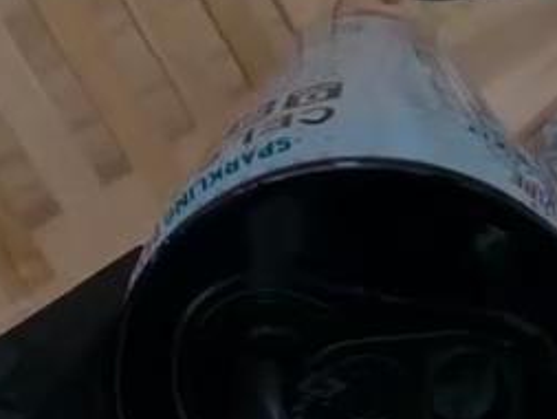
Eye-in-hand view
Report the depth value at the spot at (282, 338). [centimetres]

8.3 centimetres

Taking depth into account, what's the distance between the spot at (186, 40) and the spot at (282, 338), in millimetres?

184 millimetres

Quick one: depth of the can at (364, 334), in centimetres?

8.2 centimetres

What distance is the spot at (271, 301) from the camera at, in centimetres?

8.2 centimetres

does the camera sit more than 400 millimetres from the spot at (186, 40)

no

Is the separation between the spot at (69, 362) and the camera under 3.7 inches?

yes

